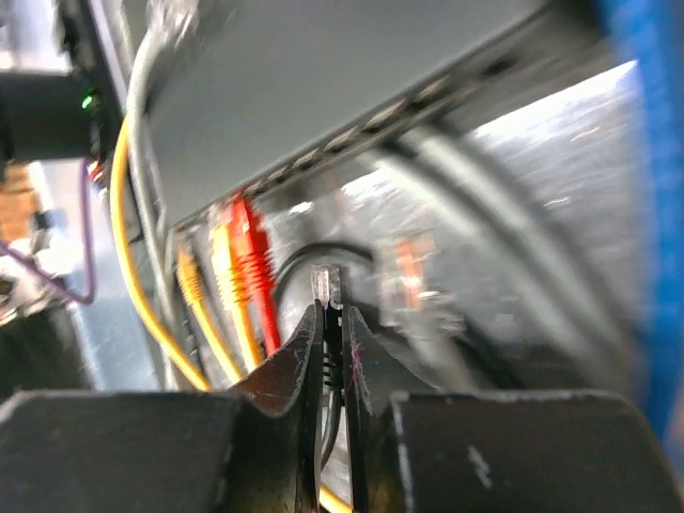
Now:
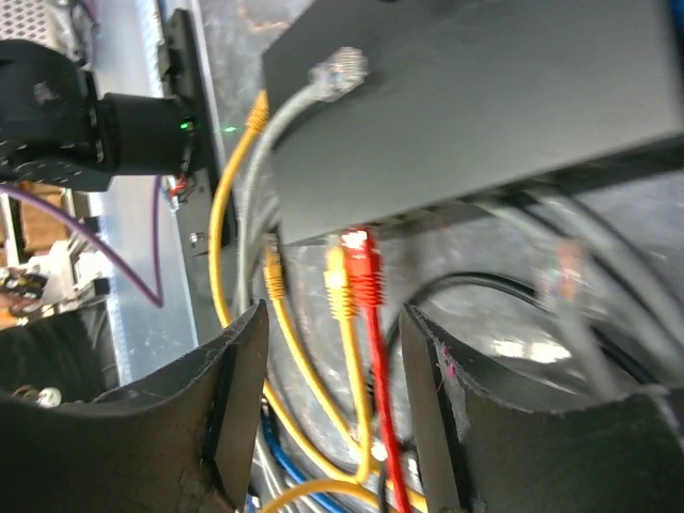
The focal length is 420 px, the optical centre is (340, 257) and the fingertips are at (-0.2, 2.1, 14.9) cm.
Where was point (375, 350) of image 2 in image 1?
[271, 338]
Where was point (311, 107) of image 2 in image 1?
[160, 56]
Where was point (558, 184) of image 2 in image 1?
[433, 120]
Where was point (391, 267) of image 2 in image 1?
[292, 243]
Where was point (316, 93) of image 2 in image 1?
[156, 36]
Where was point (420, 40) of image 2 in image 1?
out of view
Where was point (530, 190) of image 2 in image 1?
[411, 132]
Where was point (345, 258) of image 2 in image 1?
[230, 236]
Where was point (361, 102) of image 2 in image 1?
[213, 42]
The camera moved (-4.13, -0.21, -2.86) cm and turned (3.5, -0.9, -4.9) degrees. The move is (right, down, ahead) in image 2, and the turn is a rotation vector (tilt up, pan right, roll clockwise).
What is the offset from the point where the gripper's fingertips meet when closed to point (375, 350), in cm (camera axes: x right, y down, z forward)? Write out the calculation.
Same point in image 1: (271, 338)
Lens distortion: small
With the camera's turn undone = (271, 338) rotated by (-3.5, 0.9, 4.9) degrees = (269, 359)
Disparity in x = 269 − 375 = -106 px
Pixels from centre = 269 − 340 = -71 px
Depth = (focal length × move right − pixels from centre × move ahead) ÷ disparity = (420 × (-4.13) − (-71) × (-2.86)) ÷ (-106) = (-1734.6 − 203.06) ÷ (-106) = -1937.66 ÷ (-106) = 18.3 cm
Right of the camera = (x − centre x) × depth ÷ focal length = (375 − 340) × 18.3 ÷ 420 = 1.5 cm
Down from the camera = (y − centre y) × depth ÷ focal length = (350 − 257) × 18.3 ÷ 420 = 4.1 cm
From the fingertips = (right, down, depth) − fingertips = (1.5, 4.1, 18.3) − (-0.2, 2.1, 14.9) = (1.7, 2.0, 3.4) cm
Is that point where the fingertips would close? no
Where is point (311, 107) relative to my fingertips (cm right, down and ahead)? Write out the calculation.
Same point in image 1: (160, 56)
Lens distortion: small
With the camera's turn undone = (160, 56) rotated by (-3.5, 0.9, 4.9) degrees = (189, 74)
Disparity in x = 189 − 311 = -122 px
Pixels from centre = 189 − 340 = -151 px
Depth = (focal length × move right − pixels from centre × move ahead) ÷ disparity = (420 × (-4.13) − (-151) × (-2.86)) ÷ (-122) = (-1734.6 − 431.86) ÷ (-122) = -2166.46 ÷ (-122) = 17.8 cm
Right of the camera = (x − centre x) × depth ÷ focal length = (311 − 340) × 17.8 ÷ 420 = -1.2 cm
Down from the camera = (y − centre y) × depth ÷ focal length = (107 − 257) × 17.8 ÷ 420 = -6.4 cm
From the fingertips = (right, down, depth) − fingertips = (-1.2, -6.4, 17.8) − (-0.2, 2.1, 14.9) = (-1.0, -8.5, 2.9) cm
Is that point where the fingertips would close? no
